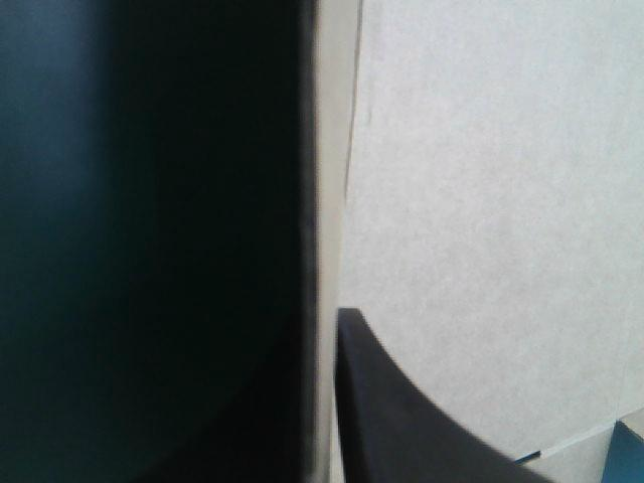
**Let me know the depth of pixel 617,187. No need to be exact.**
approx. 0.23 meters

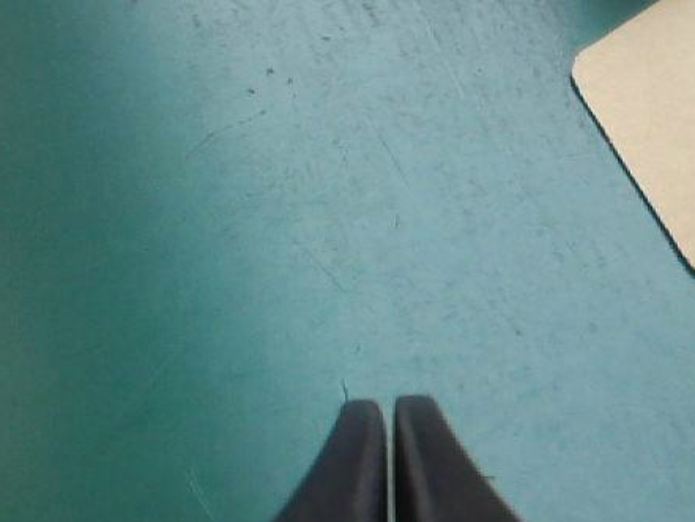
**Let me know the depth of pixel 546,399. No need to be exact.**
approx. 0.26 meters

